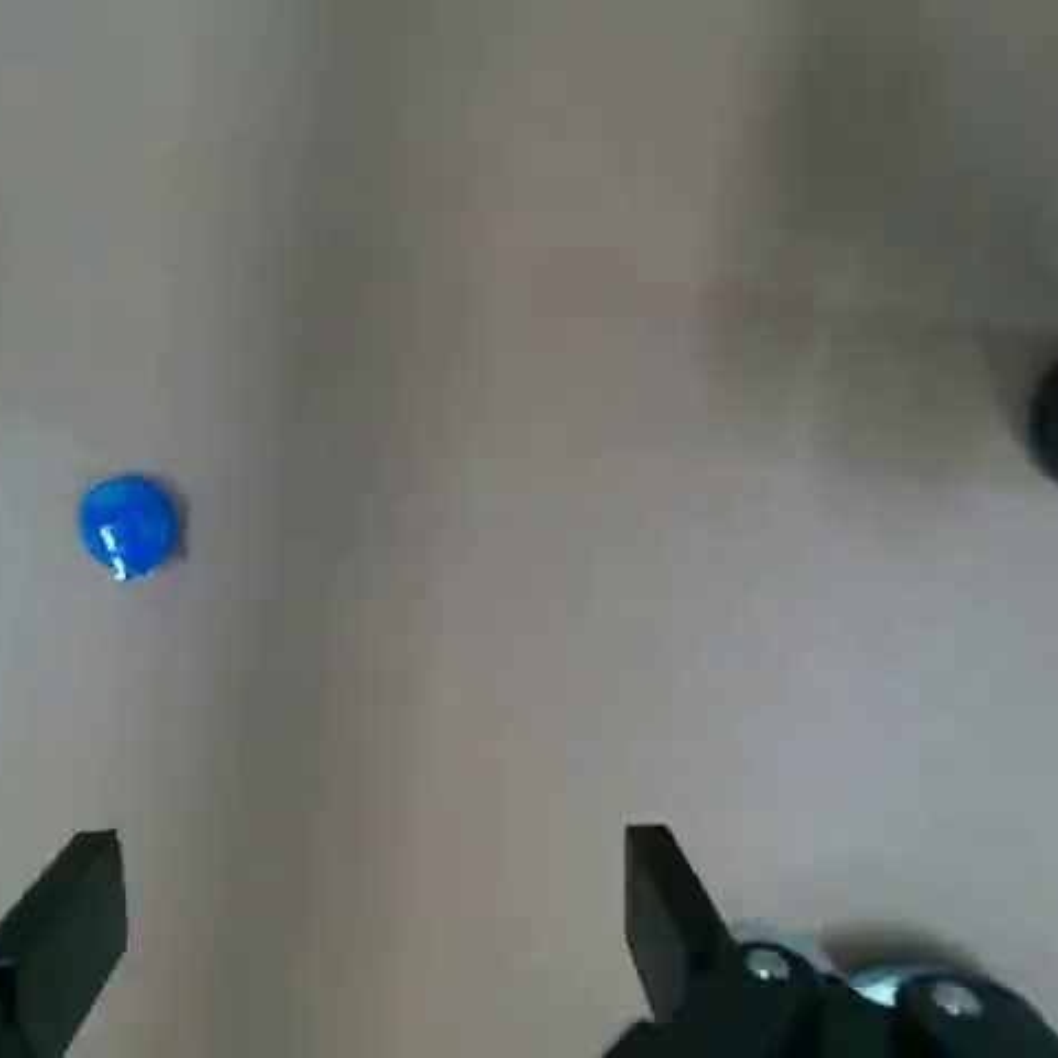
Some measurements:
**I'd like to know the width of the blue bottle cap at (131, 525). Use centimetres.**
6.6 centimetres.

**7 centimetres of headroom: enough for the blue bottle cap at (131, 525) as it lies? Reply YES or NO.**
YES.

